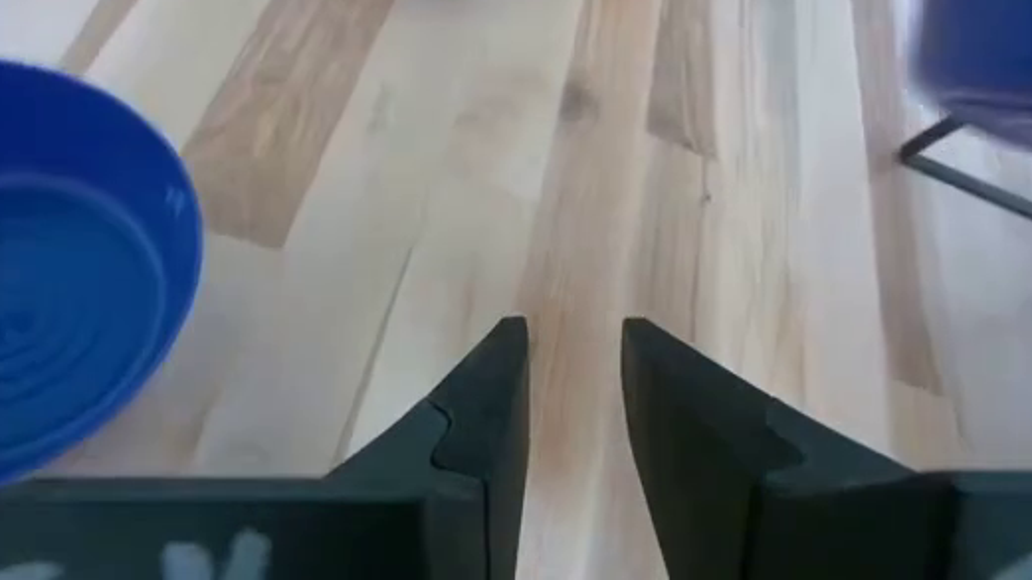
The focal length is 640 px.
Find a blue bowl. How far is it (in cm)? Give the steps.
Position in the image: (42, 230)
Edge pixels: (39, 70), (39, 464)
Span in the image = 464 - 70 = 394 px
True span ≈ 11.1 cm
Depth = focal length * true span / span in the image = 640 * 11.1 / 394 = 18.0 cm
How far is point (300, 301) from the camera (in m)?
0.217
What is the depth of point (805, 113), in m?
0.345
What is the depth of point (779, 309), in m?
0.281
